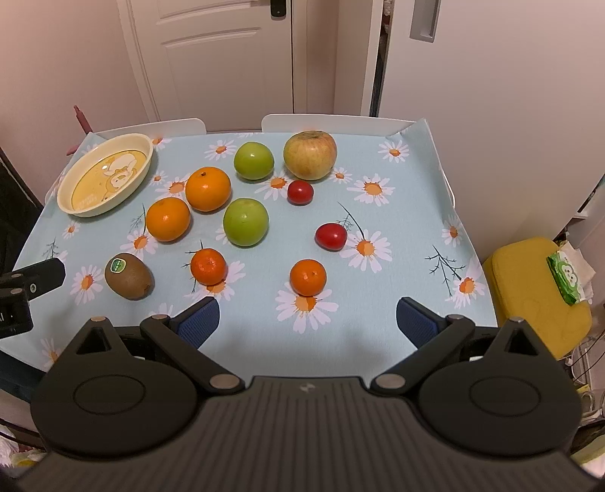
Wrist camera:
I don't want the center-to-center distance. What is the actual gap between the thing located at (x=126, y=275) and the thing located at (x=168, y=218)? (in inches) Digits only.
1.5
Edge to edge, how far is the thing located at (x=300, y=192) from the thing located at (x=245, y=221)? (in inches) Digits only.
2.1
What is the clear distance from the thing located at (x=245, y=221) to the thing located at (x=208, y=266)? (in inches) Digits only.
0.9
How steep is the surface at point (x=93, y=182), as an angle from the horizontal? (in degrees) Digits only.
2
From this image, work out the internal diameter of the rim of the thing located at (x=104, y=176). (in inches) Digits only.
7.5
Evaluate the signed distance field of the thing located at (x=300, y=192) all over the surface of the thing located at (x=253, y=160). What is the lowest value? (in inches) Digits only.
1.7
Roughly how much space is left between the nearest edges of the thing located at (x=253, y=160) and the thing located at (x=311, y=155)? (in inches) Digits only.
0.7
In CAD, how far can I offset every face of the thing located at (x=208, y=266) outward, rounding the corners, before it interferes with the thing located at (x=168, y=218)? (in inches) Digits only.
1.9
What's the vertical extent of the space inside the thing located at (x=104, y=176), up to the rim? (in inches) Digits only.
1.2
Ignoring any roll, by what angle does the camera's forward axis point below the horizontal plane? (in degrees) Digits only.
56
